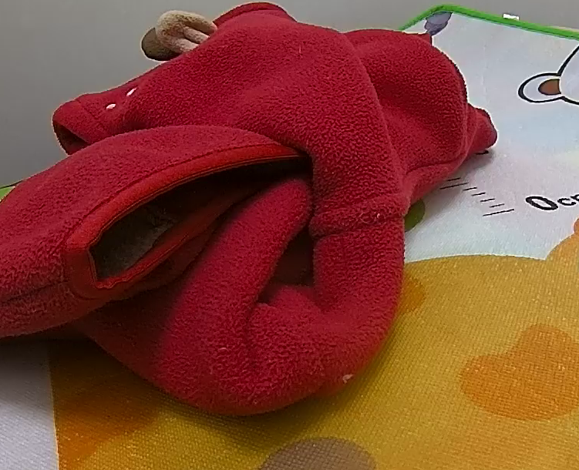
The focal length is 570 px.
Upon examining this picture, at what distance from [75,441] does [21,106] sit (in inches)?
44.47

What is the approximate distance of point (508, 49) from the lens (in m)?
0.603

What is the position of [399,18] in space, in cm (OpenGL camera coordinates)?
(17.4, 38.6, -95.1)

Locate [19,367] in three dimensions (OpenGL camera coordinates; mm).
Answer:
(-147, -63, -280)

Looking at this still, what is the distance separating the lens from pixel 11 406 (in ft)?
0.833

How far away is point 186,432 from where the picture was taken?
0.215m

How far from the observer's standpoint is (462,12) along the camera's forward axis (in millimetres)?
739

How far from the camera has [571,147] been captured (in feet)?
1.164

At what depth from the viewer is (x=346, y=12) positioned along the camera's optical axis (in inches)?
38.20

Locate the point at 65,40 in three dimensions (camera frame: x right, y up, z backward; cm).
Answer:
(-47.2, 41.3, -108.8)

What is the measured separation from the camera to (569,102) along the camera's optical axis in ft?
1.484

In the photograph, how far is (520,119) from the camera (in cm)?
44.0

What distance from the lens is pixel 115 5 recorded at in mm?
1047
